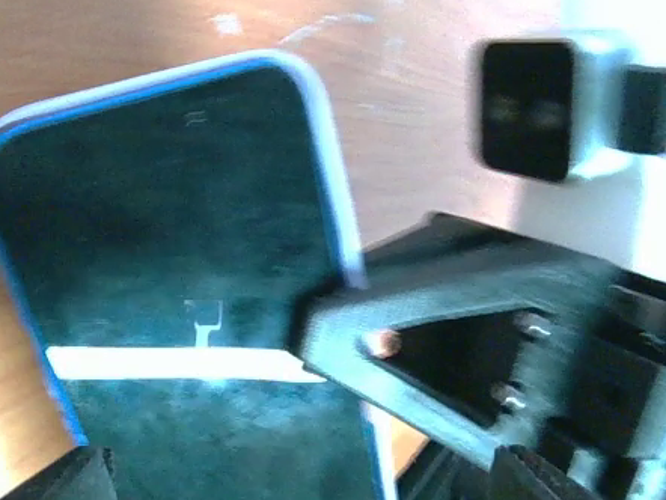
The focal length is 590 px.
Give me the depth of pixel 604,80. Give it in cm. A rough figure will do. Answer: 17
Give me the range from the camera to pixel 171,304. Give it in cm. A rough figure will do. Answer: 13
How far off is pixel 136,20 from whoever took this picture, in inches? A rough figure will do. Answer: 6
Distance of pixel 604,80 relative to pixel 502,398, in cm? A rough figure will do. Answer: 9
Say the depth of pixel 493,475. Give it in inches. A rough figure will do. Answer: 4
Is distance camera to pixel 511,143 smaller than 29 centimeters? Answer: yes
